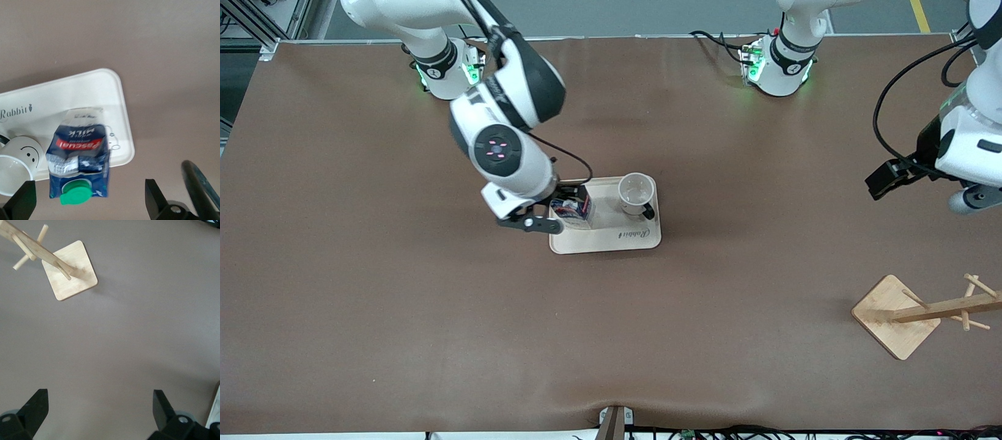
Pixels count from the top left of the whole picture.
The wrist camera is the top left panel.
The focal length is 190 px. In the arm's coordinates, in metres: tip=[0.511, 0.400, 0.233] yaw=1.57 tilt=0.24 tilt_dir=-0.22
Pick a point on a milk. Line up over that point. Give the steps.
Milk: at (78, 159)
Spot straight below the gripper: (101, 105)
Gap right in the image ≈ -0.019 m
Gap up in the image ≈ -0.012 m
Image right, in the arm's axes = (cos(yaw), sin(yaw)) = (cos(1.57), sin(1.57)) = (0.001, 1.000)
Image up, in the arm's axes = (-sin(yaw), cos(yaw)) = (-1.000, 0.001)
Move = gap right × image right + gap up × image up = -0.019 × (0.001, 1.000) + (-0.012) × (-1.000, 0.001) = (0.012, -0.019) m
New position = tip + move = (0.511, 0.400) + (0.012, -0.019) = (0.523, 0.381) m
Length of the move = √(0.012² + (-0.019)²) = 0.022 m
Lined up before moving (within 0.02 m)? 0.022 ≥ 0.02, so no
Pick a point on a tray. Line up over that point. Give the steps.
Tray: at (92, 90)
Spot straight below the gripper: (101, 105)
Gap right in the image ≈ -0.019 m
Gap up in the image ≈ 0.032 m
Image right, in the arm's axes = (cos(yaw), sin(yaw)) = (cos(1.57), sin(1.57)) = (0.001, 1.000)
Image up, in the arm's axes = (-sin(yaw), cos(yaw)) = (-1.000, 0.001)
Move = gap right × image right + gap up × image up = -0.019 × (0.001, 1.000) + 0.032 × (-1.000, 0.001) = (-0.032, -0.019) m
New position = tip + move = (0.511, 0.400) + (-0.032, -0.019) = (0.479, 0.381) m
Length of the move = √((-0.032)² + (-0.019)²) = 0.037 m
Lined up before moving (within 0.02 m)? 0.037 ≥ 0.02, so no
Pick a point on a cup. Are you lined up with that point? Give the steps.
Cup: at (10, 164)
Spot straight below the gripper: (101, 105)
Gap right in the image ≈ -0.193 m
Gap up in the image ≈ -0.118 m
Image right, in the arm's axes = (cos(yaw), sin(yaw)) = (cos(1.57), sin(1.57)) = (0.001, 1.000)
Image up, in the arm's axes = (-sin(yaw), cos(yaw)) = (-1.000, 0.001)
Move = gap right × image right + gap up × image up = -0.193 × (0.001, 1.000) + (-0.118) × (-1.000, 0.001) = (0.118, -0.193) m
New position = tip + move = (0.511, 0.400) + (0.118, -0.193) = (0.629, 0.207) m
Length of the move = √(0.118² + (-0.193)²) = 0.226 m
Lined up (within 0.02 m)? 0.226 ≥ 0.02, so no
